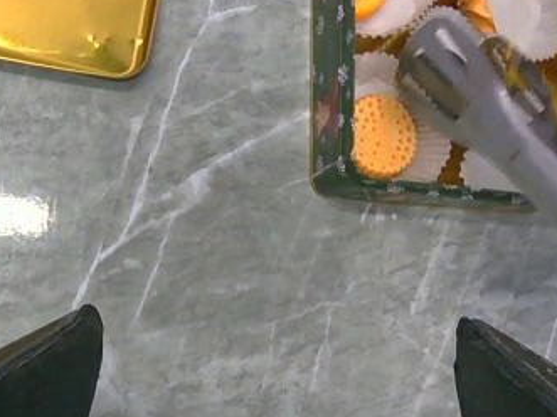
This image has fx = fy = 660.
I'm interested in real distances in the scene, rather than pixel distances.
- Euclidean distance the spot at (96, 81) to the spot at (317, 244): 14.8 centimetres
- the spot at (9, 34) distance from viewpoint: 33.5 centimetres
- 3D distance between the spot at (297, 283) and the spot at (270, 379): 5.5 centimetres
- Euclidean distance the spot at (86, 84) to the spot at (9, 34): 4.3 centimetres
